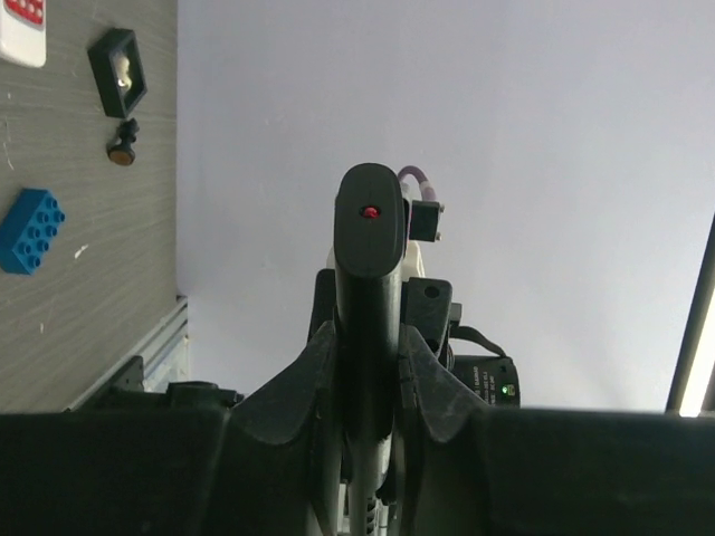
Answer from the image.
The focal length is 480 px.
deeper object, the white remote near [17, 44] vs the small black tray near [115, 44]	the small black tray
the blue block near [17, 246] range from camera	36 cm
